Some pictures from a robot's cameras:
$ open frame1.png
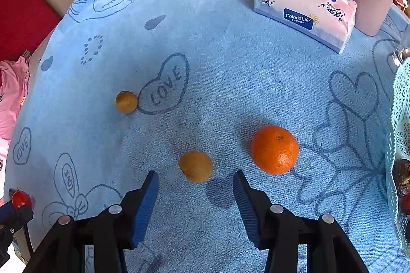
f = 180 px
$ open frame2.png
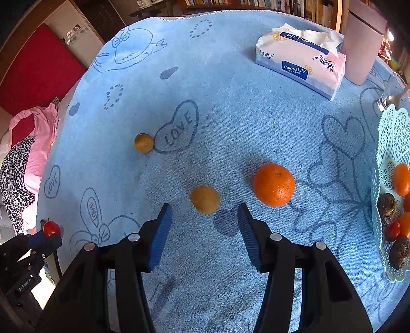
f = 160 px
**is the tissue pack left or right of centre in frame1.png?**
right

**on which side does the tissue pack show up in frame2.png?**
right

